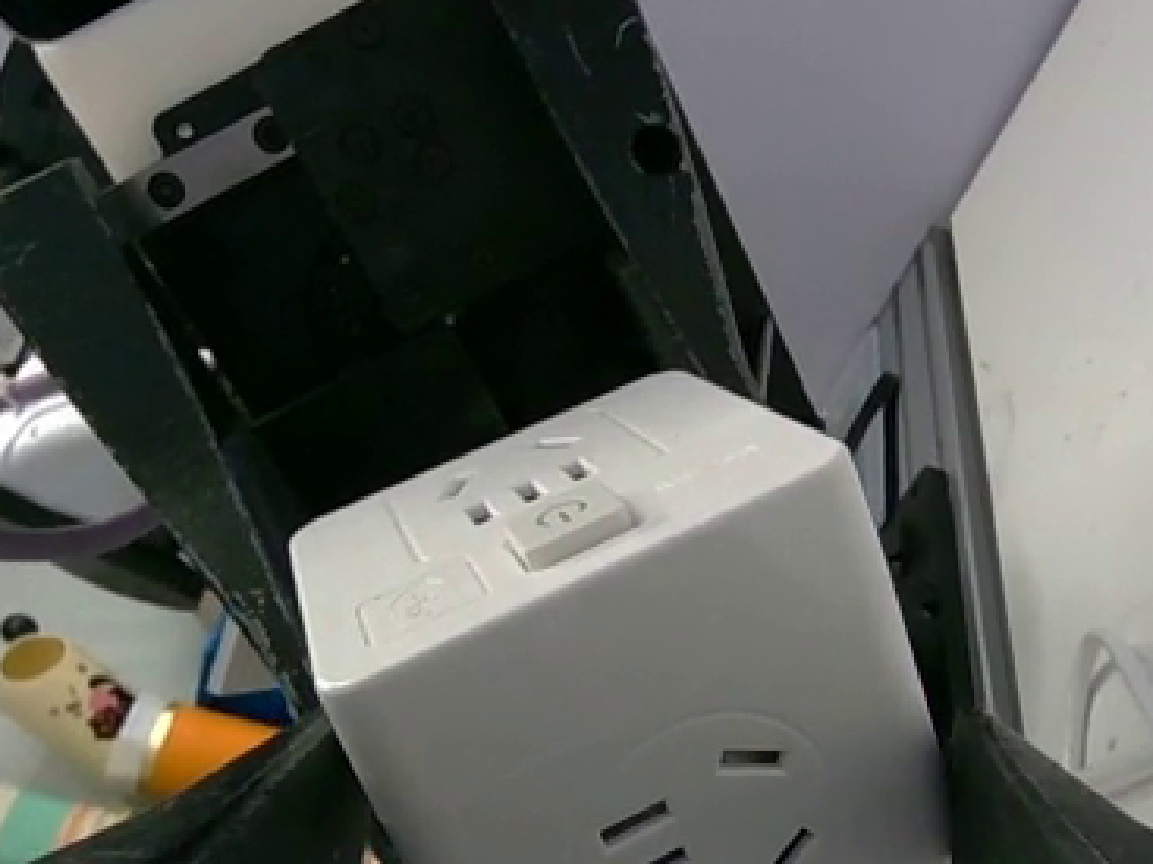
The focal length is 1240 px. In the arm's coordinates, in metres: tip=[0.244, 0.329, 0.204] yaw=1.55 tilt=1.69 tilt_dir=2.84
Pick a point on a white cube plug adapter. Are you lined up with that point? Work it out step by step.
White cube plug adapter: at (617, 673)
Spot straight below the gripper: (656, 734)
Offset right in the image ≈ 0.018 m (measured parallel to the ground, though from here the point appears left of the landing spot)
Offset up in the image ≈ -0.016 m (measured parallel to the ground, though from here the point appears above the landing spot)
Image right, in the arm's axes = (cos(yaw), sin(yaw)) = (cos(1.55), sin(1.55)) = (0.021, 1.000)
Image up, in the arm's axes = (-sin(yaw), cos(yaw)) = (-1.000, 0.021)
Move = offset right × image right + offset up × image up = 0.018 × (0.021, 1.000) + (-0.016) × (-1.000, 0.021) = (0.016, 0.018) m
New position = tip + move = (0.244, 0.329) + (0.016, 0.018) = (0.260, 0.347) m
Distance to move = √(0.016² + 0.018²) = 0.024 m
Lined up (within 0.02 m)? 0.024 ≥ 0.02, so no
